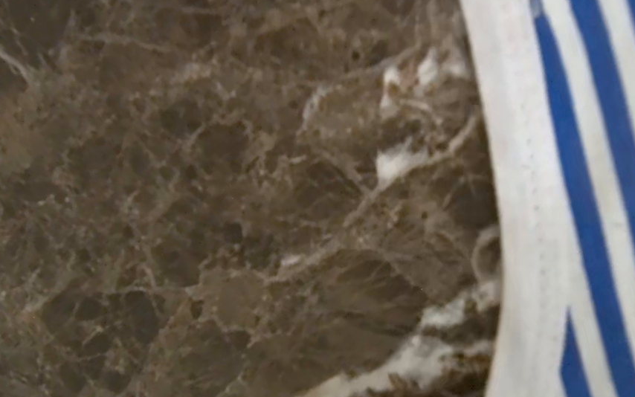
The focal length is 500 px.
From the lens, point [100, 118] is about 140 mm away.
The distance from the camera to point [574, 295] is 91 mm.
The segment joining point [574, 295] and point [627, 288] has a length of 10 mm.
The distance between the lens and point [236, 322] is 124 mm.
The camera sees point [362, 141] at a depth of 110 mm.
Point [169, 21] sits 131 mm from the camera.
